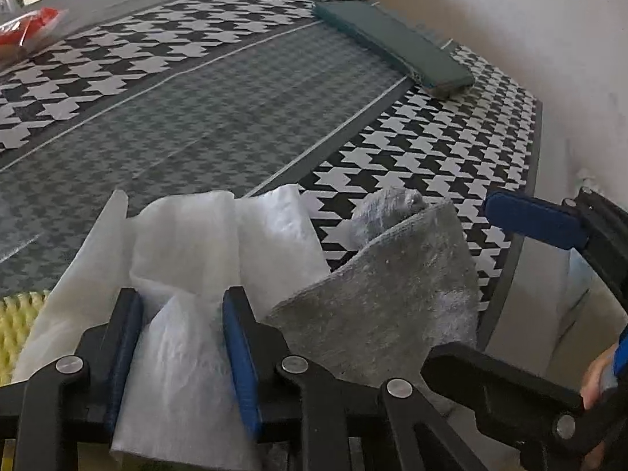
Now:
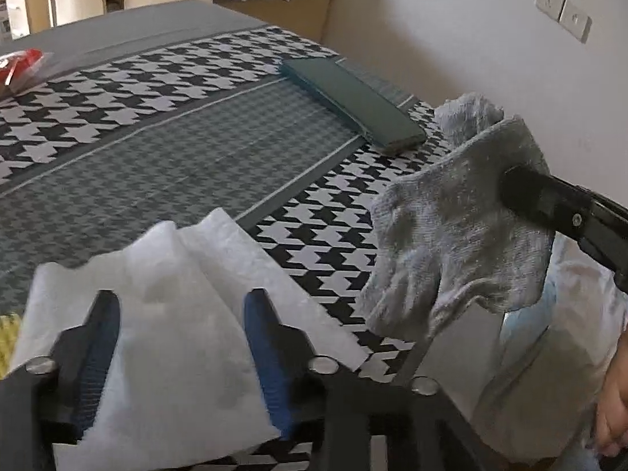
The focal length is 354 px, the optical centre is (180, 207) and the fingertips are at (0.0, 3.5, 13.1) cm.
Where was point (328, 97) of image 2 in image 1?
[370, 37]
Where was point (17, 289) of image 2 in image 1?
[41, 261]
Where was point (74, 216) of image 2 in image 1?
[103, 172]
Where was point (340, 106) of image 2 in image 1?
[383, 46]
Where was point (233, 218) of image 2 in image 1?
[286, 166]
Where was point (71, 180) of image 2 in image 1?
[98, 135]
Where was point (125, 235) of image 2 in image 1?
[163, 190]
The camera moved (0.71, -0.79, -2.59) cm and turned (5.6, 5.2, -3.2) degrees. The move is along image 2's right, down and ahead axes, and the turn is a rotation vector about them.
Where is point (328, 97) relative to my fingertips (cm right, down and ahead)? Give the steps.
Same point in image 1: (370, 37)
Lens distortion: too large to triangulate
Estimated depth ≈ 29.4 cm
Right of the camera ≈ 13.7 cm
Down from the camera ≈ -10.2 cm
From the fingertips = (right, down, depth) - fingertips = (13.7, -10.2, 29.4) - (0.0, 3.5, 13.1) = (13.7, -13.7, 16.3) cm
Is that point where the fingertips would close? no
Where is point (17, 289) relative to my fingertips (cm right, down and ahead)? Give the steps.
Same point in image 1: (41, 261)
Lens distortion: too large to triangulate
Estimated depth ≈ 16.3 cm
Right of the camera ≈ -8.3 cm
Down from the camera ≈ 4.2 cm
From the fingertips = (right, down, depth) - fingertips = (-8.3, 4.2, 16.3) - (0.0, 3.5, 13.1) = (-8.3, 0.7, 3.2) cm
Is that point where the fingertips would close? no
